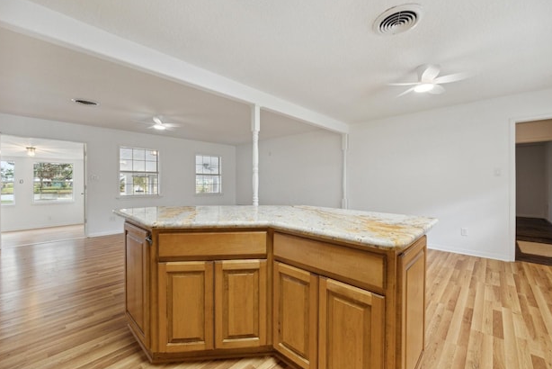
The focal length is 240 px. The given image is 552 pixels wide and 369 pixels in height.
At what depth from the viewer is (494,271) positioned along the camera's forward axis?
328cm

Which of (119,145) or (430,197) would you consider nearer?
(430,197)

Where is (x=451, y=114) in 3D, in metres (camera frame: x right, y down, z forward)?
(2.99, -1.19, 4.18)

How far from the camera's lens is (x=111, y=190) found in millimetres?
5753

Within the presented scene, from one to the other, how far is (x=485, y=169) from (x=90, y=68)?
5.63 m

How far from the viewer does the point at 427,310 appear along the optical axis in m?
2.28

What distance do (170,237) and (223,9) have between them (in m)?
1.74

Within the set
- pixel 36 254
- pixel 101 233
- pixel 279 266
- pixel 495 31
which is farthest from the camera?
pixel 101 233

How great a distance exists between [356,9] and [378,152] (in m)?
3.58

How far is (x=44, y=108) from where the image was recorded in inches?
164

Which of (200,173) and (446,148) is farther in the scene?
(200,173)

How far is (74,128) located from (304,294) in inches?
243

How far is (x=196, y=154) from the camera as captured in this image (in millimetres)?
7423

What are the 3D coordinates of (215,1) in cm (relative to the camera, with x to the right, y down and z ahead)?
(-45, -135, 179)

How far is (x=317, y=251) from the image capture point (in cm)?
131

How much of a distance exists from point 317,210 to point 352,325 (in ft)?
3.67

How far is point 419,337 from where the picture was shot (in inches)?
57.1

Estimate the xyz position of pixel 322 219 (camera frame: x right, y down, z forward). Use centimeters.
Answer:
(31, 23, 166)

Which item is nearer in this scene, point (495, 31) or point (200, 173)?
point (495, 31)

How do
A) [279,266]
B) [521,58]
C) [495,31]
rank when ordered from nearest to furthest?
[279,266] → [495,31] → [521,58]

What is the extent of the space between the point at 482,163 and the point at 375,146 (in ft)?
5.77

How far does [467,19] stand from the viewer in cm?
197

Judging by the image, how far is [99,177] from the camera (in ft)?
18.3
